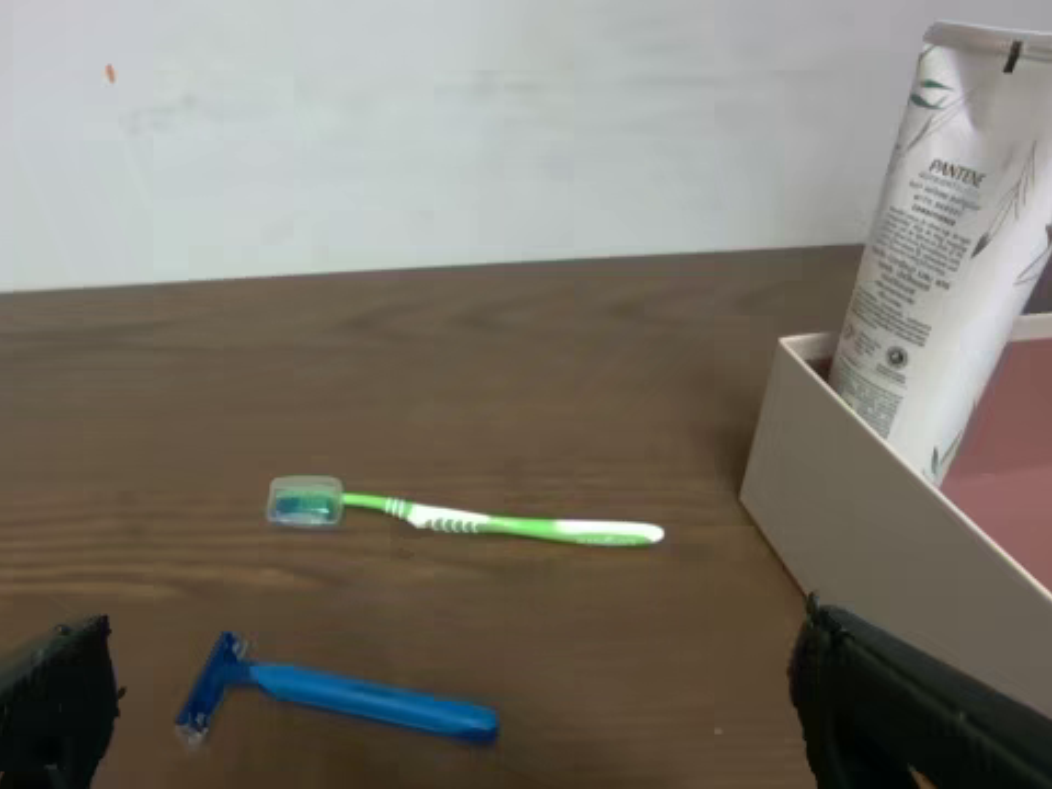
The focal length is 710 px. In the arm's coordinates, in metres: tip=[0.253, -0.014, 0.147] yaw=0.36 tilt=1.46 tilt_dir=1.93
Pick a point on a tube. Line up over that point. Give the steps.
Tube: at (1020, 95)
Spot straight below the gripper: below the picture
Gap right in the picture ≈ 0.174 m
Gap up in the picture ≈ 0.164 m
Picture right, in the arm's axes = (cos(yaw), sin(yaw)) = (cos(0.36), sin(0.36)) = (0.936, 0.352)
Picture up, in the arm's axes = (-sin(yaw), cos(yaw)) = (-0.352, 0.936)
Move = gap right * picture right + gap up * picture up = 0.174 * (0.936, 0.352) + 0.164 * (-0.352, 0.936) = (0.105, 0.215) m
Target = tip + move = (0.253, -0.014) + (0.105, 0.215) = (0.358, 0.201) m
Length of the move = sqrt(0.105^2 + 0.215^2) = 0.239 m
Lined up already (within 0.02 m)? 0.239 >= 0.02, so no
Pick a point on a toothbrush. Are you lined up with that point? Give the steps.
Toothbrush: at (310, 500)
Spot straight below the gripper: below the picture
Gap right in the picture ≈ -0.064 m
Gap up in the picture ≈ 0.200 m
Picture right, in the arm's axes = (cos(yaw), sin(yaw)) = (cos(0.36), sin(0.36)) = (0.936, 0.352)
Picture up, in the arm's axes = (-sin(yaw), cos(yaw)) = (-0.352, 0.936)
Move = gap right * picture right + gap up * picture up = -0.064 * (0.936, 0.352) + 0.200 * (-0.352, 0.936) = (-0.130, 0.165) m
Target = tip + move = (0.253, -0.014) + (-0.130, 0.165) = (0.123, 0.151) m
Length of the move = sqrt((-0.130)^2 + 0.165^2) = 0.210 m
Lined up (within 0.02 m)? 0.210 >= 0.02, so no
